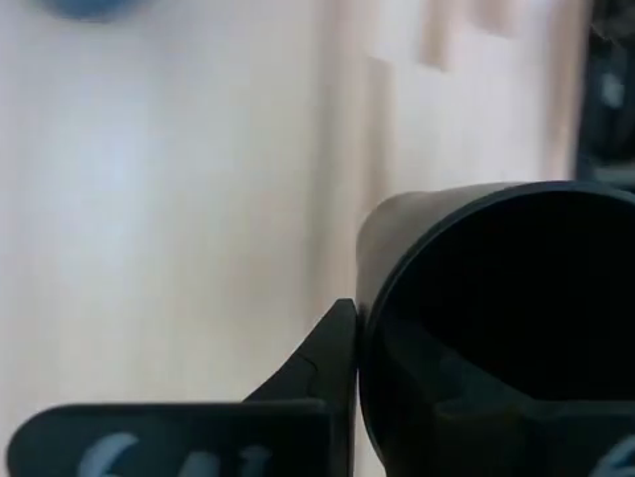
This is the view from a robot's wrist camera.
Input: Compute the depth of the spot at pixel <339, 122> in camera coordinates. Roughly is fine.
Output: 26 centimetres
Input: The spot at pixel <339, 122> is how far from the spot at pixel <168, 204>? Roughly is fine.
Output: 11 centimetres
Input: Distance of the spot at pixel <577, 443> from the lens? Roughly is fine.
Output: 4 centimetres
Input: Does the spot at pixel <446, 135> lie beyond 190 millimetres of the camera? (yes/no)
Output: yes
